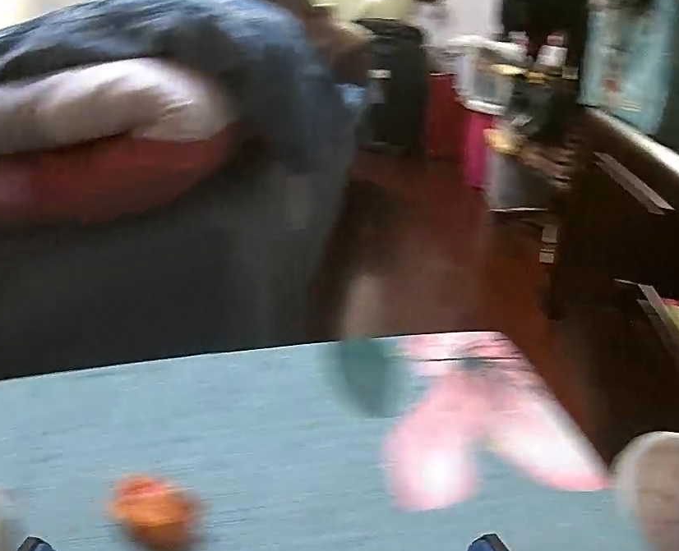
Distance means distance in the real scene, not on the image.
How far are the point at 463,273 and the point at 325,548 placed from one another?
4.913ft

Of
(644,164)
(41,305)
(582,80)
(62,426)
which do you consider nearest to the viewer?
(62,426)

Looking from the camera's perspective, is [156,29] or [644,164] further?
[644,164]

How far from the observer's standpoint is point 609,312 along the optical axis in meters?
1.015

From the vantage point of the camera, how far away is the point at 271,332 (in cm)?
67.3

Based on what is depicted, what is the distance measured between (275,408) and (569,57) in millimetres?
1633

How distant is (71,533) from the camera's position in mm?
188

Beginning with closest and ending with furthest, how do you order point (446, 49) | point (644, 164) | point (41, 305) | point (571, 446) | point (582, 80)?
point (571, 446), point (41, 305), point (644, 164), point (582, 80), point (446, 49)

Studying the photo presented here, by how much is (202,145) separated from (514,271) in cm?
144.6

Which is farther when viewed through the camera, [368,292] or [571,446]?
[368,292]

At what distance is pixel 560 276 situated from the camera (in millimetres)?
1362

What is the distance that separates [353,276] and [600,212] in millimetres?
745

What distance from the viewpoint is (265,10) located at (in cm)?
46.7

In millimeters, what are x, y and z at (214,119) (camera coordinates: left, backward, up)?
(110, -452, 152)

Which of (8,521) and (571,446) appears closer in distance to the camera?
(8,521)

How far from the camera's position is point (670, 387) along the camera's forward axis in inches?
28.12

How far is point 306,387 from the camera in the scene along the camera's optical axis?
0.298 m

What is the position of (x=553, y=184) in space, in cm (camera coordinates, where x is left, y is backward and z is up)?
(-75.9, -166.8, 35.5)

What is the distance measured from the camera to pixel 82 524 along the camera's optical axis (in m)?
0.193

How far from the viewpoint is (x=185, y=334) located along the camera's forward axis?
0.528m

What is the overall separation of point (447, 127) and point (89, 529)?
2.735 m

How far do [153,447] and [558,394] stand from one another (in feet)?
3.694

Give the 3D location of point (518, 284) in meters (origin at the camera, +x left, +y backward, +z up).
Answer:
(-0.595, -1.613, -0.007)
